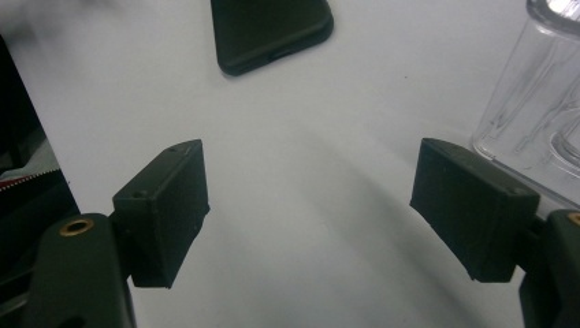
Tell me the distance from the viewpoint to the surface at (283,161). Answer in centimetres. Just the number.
15.6

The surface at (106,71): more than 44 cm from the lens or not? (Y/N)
N

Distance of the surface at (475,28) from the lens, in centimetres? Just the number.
15.4

